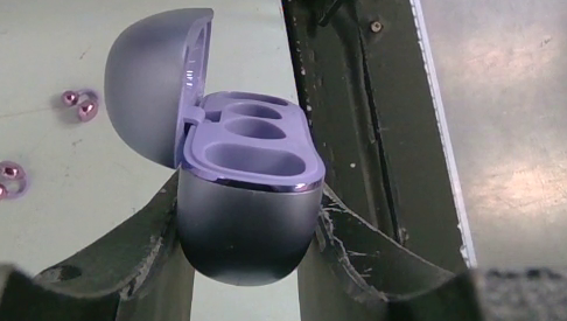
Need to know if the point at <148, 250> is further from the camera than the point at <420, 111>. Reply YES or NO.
NO

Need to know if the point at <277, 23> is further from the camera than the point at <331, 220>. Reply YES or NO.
YES

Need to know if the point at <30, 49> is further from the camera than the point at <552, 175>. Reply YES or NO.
NO

